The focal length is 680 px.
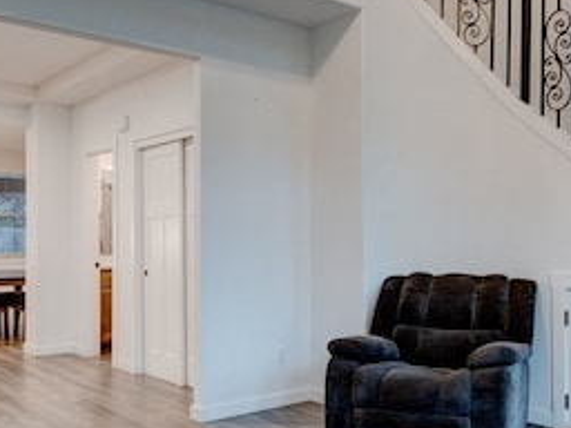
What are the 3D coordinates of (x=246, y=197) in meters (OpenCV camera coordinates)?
(-0.25, -0.12, 5.15)

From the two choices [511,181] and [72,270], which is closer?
[511,181]

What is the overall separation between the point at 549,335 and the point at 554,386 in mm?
326

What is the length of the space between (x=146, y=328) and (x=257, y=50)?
9.30ft

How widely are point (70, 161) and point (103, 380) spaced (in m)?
2.78

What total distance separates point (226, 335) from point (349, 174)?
1.44 meters

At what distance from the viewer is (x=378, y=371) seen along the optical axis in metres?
3.84

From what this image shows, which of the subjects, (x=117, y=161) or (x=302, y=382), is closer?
(x=302, y=382)

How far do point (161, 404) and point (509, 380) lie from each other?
2.90m

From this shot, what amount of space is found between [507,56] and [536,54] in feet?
1.25

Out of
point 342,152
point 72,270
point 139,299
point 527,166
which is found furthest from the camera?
point 72,270

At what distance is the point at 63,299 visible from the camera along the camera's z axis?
26.4ft

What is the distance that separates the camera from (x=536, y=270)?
4.14 m

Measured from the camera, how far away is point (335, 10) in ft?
16.0

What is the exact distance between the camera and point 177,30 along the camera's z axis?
4.85 meters

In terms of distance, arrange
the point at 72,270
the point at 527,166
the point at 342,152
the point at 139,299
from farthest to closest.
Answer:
1. the point at 72,270
2. the point at 139,299
3. the point at 342,152
4. the point at 527,166

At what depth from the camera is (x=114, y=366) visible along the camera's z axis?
7031 mm

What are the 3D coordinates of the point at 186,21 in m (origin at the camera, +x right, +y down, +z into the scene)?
(-0.62, -1.30, 4.89)

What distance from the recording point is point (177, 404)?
17.6ft

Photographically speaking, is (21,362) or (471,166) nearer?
(471,166)

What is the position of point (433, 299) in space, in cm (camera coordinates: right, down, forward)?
(98, 56, 433)

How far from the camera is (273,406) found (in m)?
5.15

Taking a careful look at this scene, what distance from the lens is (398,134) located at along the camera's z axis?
4889 millimetres
